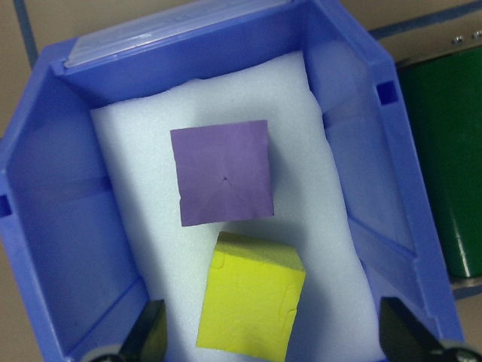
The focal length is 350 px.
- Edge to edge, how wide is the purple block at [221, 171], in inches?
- Roughly 2.2 in.
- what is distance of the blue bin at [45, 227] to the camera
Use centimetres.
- Roughly 18.6 cm.
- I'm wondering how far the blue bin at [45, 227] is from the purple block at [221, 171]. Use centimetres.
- Roughly 10.0 cm.
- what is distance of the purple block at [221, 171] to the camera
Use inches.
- Roughly 8.2 in.
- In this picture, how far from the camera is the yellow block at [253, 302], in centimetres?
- Roughly 21.3 cm.
